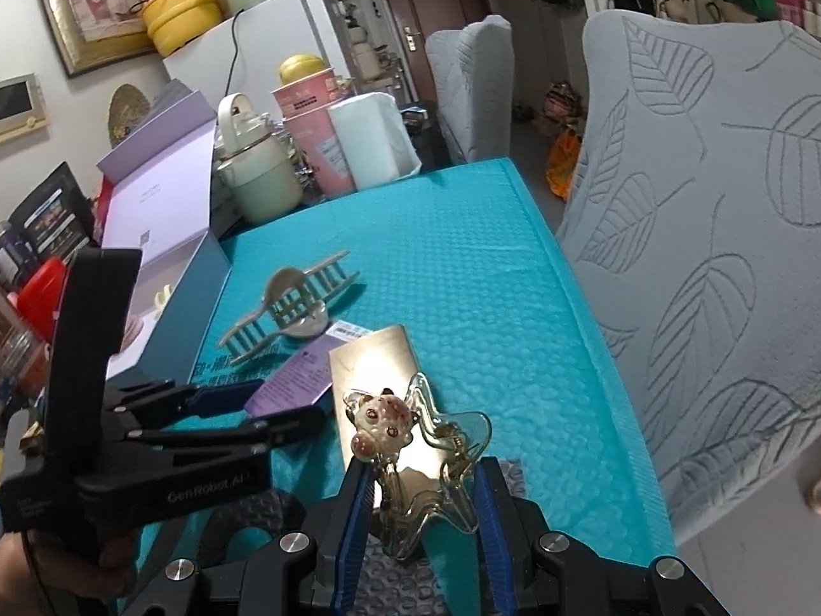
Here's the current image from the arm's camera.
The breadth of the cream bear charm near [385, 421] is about 1.7 centimeters.
